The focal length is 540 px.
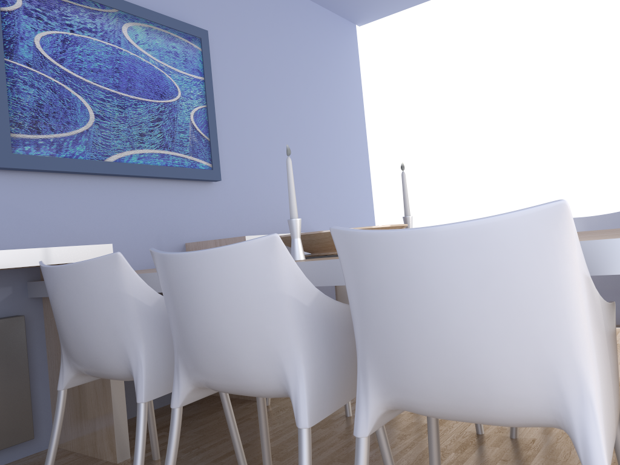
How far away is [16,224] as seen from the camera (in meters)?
2.28

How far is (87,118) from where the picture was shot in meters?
2.51

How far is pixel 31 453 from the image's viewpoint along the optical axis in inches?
88.2

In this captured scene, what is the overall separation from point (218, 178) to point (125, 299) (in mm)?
1720

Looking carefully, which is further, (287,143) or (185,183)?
(287,143)

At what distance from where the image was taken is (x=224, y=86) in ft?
11.1

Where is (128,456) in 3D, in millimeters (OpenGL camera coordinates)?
(-708, -872, -2088)

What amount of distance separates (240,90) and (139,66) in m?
0.84

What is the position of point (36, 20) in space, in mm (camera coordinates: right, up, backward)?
(-1203, 931, -2357)

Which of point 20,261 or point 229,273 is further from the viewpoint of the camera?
point 20,261

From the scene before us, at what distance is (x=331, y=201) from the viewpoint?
424cm

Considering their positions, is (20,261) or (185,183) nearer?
(20,261)

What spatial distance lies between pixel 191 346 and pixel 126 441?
40.4 inches

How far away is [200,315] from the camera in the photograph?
126 cm

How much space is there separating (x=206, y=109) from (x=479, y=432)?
2229 mm

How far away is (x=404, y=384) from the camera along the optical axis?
1.00 meters

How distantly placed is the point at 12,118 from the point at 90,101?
389 mm

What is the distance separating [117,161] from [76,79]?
41cm

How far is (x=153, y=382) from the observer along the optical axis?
5.03ft

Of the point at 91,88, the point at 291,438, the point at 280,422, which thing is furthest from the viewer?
the point at 91,88

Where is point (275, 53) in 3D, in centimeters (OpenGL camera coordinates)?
(-24, 128, -383)

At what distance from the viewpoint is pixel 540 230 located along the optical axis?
827 millimetres

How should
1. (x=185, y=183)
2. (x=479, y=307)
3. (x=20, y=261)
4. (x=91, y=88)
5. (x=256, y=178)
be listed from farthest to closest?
1. (x=256, y=178)
2. (x=185, y=183)
3. (x=91, y=88)
4. (x=20, y=261)
5. (x=479, y=307)
